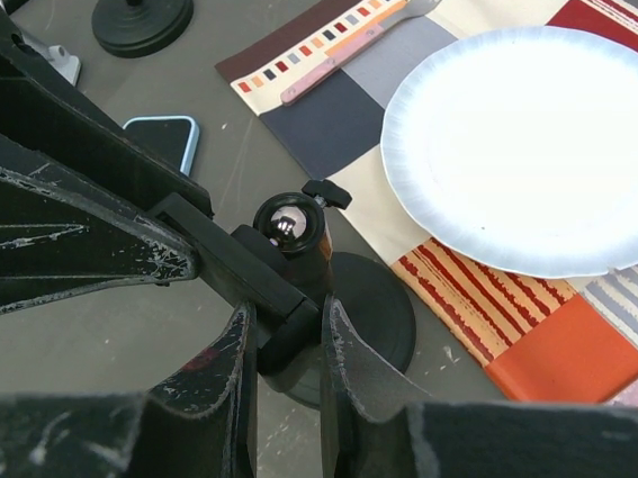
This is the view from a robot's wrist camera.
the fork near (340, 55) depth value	0.410 metres.
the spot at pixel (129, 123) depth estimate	0.412 metres.
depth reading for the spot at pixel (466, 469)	0.033 metres.
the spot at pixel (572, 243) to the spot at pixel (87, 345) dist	0.356 metres.
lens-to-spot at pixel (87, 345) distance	0.336 metres.
